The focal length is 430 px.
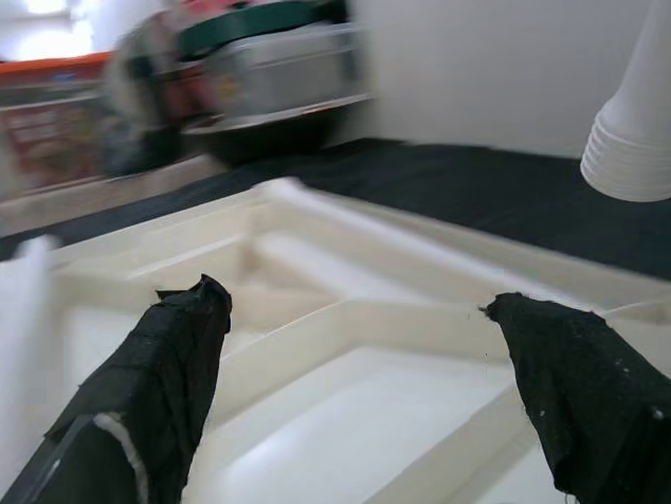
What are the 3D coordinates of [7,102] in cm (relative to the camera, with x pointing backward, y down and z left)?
(-95.4, -33.3, 72.6)

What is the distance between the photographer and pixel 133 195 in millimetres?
1076

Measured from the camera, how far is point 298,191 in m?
0.512

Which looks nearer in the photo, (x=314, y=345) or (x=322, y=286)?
(x=314, y=345)

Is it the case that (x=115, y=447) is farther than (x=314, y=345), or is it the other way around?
(x=314, y=345)

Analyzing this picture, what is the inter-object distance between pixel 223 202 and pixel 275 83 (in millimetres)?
389

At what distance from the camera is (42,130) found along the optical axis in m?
0.995

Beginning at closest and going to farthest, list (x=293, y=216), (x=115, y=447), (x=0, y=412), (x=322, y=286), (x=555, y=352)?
1. (x=115, y=447)
2. (x=555, y=352)
3. (x=0, y=412)
4. (x=322, y=286)
5. (x=293, y=216)

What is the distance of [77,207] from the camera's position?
103.6cm

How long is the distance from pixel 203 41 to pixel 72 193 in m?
0.493

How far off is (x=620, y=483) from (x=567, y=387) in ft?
0.051

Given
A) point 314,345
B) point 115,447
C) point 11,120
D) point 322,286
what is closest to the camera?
point 115,447

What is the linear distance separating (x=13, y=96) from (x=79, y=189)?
0.759 ft

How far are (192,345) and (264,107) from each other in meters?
0.836

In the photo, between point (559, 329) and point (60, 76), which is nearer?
point (559, 329)

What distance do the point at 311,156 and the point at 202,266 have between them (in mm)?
527

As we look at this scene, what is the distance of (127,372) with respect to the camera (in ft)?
0.210

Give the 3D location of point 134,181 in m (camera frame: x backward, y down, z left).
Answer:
(-1.074, -0.176, 0.501)

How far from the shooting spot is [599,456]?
0.067 meters

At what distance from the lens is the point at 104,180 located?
1054 mm

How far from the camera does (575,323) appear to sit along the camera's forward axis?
0.076 metres

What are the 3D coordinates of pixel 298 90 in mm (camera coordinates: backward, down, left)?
(-868, -327, 74)

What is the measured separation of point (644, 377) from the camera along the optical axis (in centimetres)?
6.3
